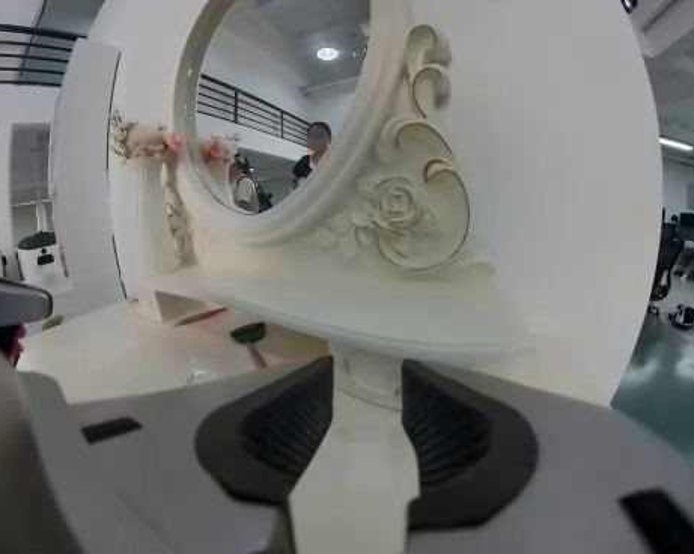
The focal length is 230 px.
Q1. 4.5 inches — is pixel column 399, row 351 closer than that to the camera? Answer in JSON.
A1. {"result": false}

Q2. 7 inches — is pixel column 390, row 220 closer than that to the camera? Answer in JSON.
A2. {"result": false}

Q3. 20 inches — is pixel column 509, row 136 closer than that to the camera? Answer in JSON.
A3. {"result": true}

Q4. 4 inches — is pixel column 390, row 54 closer than that to the camera? Answer in JSON.
A4. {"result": false}

Q5. 4 inches — is pixel column 408, row 73 closer than that to the camera? Answer in JSON.
A5. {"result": false}

Q6. 7 inches — is pixel column 289, row 353 closer than that to the camera? Answer in JSON.
A6. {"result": false}

